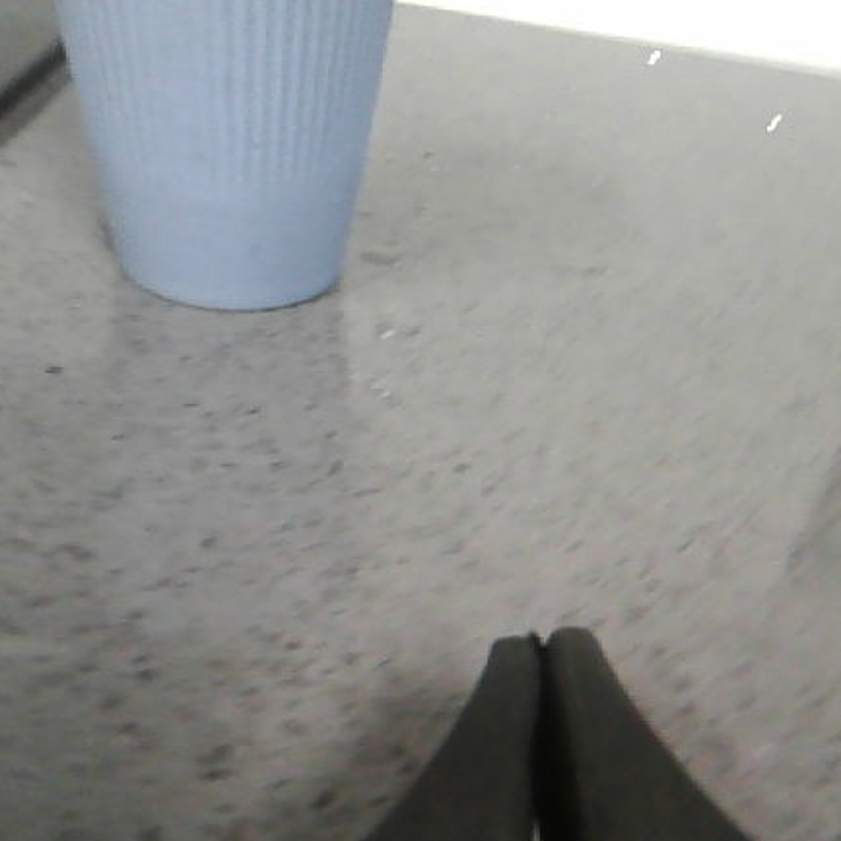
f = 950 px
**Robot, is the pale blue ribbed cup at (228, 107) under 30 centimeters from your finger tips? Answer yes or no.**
yes

